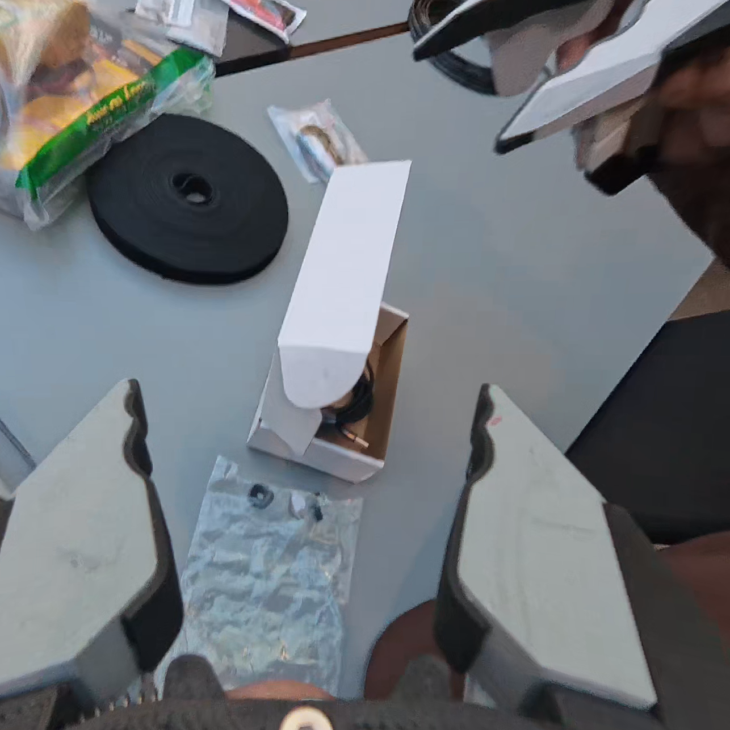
(1) what is distance of the surface at [83, 462] to the camera
Solution: It's 86 millimeters away.
(2) camera to the surface at [650, 255] distance pls
Solution: Roughly 793 millimeters from the viewpoint.
(3) how far away is the surface at [10, 323] from the camera in this shot
Solution: Close to 331 millimeters.
(4) In this picture, how far from the camera is the surface at [303, 246]?
Solution: Somewhere near 498 millimeters.
(5) Please compute the straight-line distance between the surface at [303, 246] and the surface at [185, 38].
Solution: Looks like 289 millimeters.
